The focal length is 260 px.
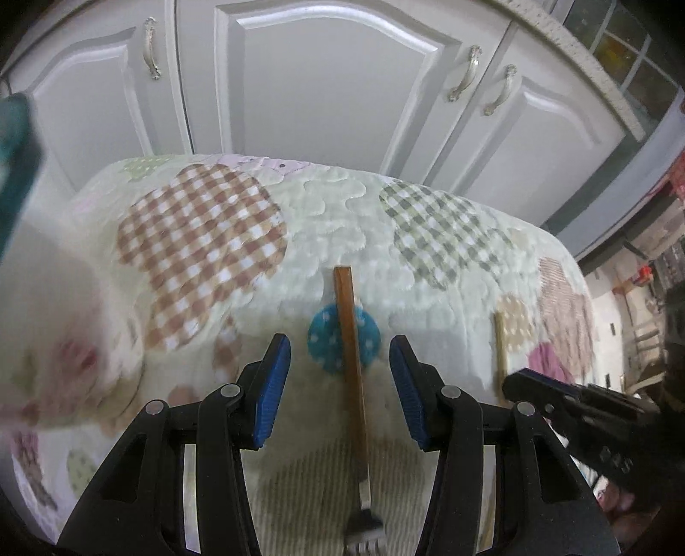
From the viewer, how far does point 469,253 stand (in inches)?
7.56

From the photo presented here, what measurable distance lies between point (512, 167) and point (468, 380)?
496 mm

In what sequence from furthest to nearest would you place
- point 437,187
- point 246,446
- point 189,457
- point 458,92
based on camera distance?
point 437,187 > point 458,92 > point 189,457 > point 246,446

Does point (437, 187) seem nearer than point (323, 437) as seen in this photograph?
No

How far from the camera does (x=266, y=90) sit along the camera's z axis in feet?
0.980

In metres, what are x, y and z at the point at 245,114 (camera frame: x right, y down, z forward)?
(-0.144, -0.255, 0.331)

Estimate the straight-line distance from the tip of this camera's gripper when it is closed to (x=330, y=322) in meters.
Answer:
0.021

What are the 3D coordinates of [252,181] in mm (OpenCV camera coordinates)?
(-65, -74, 183)

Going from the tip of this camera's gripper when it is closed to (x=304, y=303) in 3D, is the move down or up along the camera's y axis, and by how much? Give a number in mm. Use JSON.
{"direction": "up", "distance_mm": 21}

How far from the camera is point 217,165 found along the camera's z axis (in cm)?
18.5

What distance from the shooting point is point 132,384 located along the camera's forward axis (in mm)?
100

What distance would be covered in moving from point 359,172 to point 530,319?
193mm

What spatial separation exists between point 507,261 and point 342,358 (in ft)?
0.550

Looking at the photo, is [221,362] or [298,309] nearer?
[221,362]

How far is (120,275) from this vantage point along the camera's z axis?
0.437 feet

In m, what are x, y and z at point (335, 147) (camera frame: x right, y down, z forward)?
(-0.006, -0.224, 0.409)

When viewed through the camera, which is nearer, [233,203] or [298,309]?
[298,309]

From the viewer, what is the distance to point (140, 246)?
14.5cm

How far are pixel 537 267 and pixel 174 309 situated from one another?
303mm

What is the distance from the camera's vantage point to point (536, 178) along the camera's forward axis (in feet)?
1.466

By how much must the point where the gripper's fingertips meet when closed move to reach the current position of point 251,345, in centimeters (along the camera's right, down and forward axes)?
(-4.7, 0.1, 0.3)

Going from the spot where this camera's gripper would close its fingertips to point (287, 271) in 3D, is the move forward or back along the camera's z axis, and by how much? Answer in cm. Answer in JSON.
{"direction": "forward", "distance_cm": 2.7}

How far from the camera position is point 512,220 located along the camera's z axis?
0.749 feet

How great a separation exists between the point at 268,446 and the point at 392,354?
3.09 inches

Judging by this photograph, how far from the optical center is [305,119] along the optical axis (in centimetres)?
35.4

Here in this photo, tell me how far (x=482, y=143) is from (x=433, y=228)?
340 millimetres

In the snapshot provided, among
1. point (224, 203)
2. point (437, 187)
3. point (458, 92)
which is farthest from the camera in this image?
point (437, 187)
